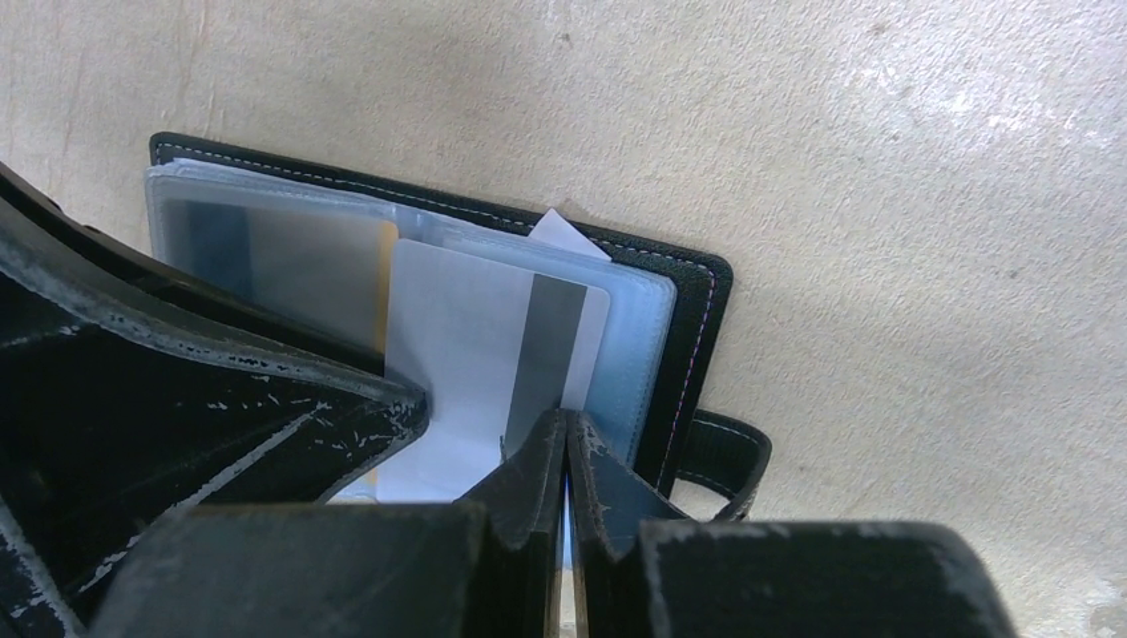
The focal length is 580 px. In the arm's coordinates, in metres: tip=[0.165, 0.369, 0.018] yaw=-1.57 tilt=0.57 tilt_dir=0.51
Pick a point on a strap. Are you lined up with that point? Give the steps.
Strap: at (726, 455)
Where the gripper would land: (577, 413)
Error right in the picture ~ 0.040 m
Error up in the picture ~ -0.004 m
Picture right, in the arm's axes = (cos(yaw), sin(yaw)) = (cos(-1.57), sin(-1.57)) = (0.001, -1.000)
Picture up, in the arm's axes = (-sin(yaw), cos(yaw)) = (1.000, 0.001)
Move = error right * picture right + error up * picture up = 0.040 * (0.001, -1.000) + (-0.004) * (1.000, 0.001) = (-0.004, -0.040) m
New position = tip + move = (0.165, 0.369) + (-0.004, -0.040) = (0.161, 0.329) m
Distance to move = sqrt((-0.004)**2 + (-0.040)**2) = 0.040 m
Lined up (within 0.02 m)? 0.040 >= 0.02, so no
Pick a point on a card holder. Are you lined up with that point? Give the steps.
Card holder: at (698, 271)
Where the gripper would land: (577, 413)
Error right in the picture ~ 0.030 m
Error up in the picture ~ 0.043 m
Picture right, in the arm's axes = (cos(yaw), sin(yaw)) = (cos(-1.57), sin(-1.57)) = (0.001, -1.000)
Picture up, in the arm's axes = (-sin(yaw), cos(yaw)) = (1.000, 0.001)
Move = error right * picture right + error up * picture up = 0.030 * (0.001, -1.000) + 0.043 * (1.000, 0.001) = (0.043, -0.030) m
New position = tip + move = (0.165, 0.369) + (0.043, -0.030) = (0.208, 0.339) m
Distance to move = sqrt(0.043**2 + (-0.030)**2) = 0.052 m
Lined up (within 0.02 m)? 0.052 >= 0.02, so no
